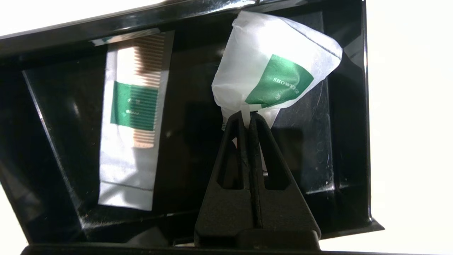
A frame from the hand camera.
Give your best guess for how wide the pouch is. Roughly is fine.
=> 0.05 m
Could you estimate how far the pouch is from the camera? Roughly is fine.
=> 0.11 m
